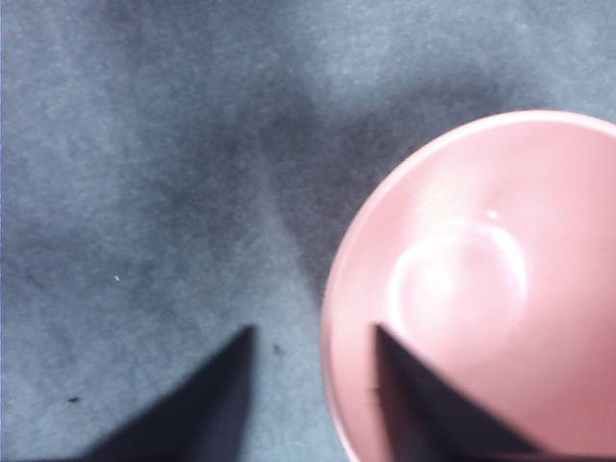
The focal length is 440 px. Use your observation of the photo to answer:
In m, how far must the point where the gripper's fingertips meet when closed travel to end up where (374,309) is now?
0.043

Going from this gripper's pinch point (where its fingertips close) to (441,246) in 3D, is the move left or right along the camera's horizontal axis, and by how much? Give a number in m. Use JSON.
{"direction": "right", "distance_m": 0.048}

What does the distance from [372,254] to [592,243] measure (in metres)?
0.080

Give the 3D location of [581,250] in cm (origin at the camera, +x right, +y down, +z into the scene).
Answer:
(9.7, 0.7, 16.0)

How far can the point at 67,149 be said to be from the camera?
6.16 inches

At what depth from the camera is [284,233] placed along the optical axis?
0.544 feet

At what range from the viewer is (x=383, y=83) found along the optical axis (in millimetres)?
169

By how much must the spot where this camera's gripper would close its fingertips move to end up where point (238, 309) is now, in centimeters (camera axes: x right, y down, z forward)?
(-3.0, 0.0, 4.1)

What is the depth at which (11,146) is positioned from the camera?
0.506 feet

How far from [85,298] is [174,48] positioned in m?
0.096

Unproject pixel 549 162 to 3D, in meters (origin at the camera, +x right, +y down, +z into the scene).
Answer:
(0.074, -0.022, 0.139)

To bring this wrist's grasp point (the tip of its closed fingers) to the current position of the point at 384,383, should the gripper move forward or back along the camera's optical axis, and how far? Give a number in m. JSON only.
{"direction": "back", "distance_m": 0.023}

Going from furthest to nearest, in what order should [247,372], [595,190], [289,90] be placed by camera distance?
[289,90] > [595,190] > [247,372]

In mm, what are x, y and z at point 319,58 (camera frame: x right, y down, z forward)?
(1, -66, 166)

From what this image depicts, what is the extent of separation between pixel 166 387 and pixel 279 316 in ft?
0.158

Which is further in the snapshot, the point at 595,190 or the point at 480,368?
the point at 480,368

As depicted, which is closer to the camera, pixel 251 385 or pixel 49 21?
pixel 251 385

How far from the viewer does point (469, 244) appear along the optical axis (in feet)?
0.557

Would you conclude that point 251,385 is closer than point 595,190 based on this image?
Yes

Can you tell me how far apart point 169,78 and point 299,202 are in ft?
0.214

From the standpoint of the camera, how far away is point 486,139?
12.4 centimetres

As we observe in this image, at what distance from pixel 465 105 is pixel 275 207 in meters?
0.085

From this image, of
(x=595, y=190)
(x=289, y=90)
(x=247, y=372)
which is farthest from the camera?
(x=289, y=90)

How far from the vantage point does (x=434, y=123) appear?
0.564ft

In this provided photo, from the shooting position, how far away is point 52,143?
15.6cm

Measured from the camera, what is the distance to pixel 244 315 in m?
0.164

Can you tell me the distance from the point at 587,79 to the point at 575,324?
9.9 centimetres
